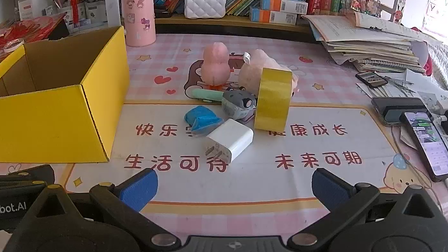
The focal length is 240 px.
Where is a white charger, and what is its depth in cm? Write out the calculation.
Pixel: (230, 139)
Opposite edges: (211, 156), (243, 125)
Size in the image = √((243 − 211)² + (156 − 125)²) = 45 px
Physical size ≈ 6.0 cm
Distance from the camera = focal length × physical size ÷ size in the image = 240 × 6.0 ÷ 45 = 32.0 cm
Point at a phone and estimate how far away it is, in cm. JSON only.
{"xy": [430, 144], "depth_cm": 32.2}
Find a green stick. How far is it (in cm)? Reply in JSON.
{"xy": [207, 95], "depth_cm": 39.3}
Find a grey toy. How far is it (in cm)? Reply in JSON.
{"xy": [239, 102], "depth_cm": 33.5}
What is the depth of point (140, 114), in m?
0.37
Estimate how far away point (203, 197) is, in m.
0.26
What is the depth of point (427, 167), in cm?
29.7
